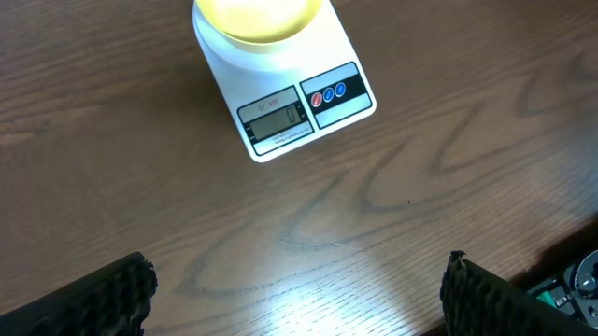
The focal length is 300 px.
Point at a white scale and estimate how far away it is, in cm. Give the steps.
Position in the image: (295, 90)
Edge pixels: (220, 88), (343, 32)
Size in pixels = √((343 - 220)² + (88 - 32)²) = 135 px
Actual size ≈ 14.9 cm
Depth = focal length · actual size / size in pixels = 300 · 14.9 / 135 = 33.1 cm
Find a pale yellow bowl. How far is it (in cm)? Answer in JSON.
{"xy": [258, 23], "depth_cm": 30.9}
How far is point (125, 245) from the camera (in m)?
0.313
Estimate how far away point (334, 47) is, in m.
0.333
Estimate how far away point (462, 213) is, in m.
0.351
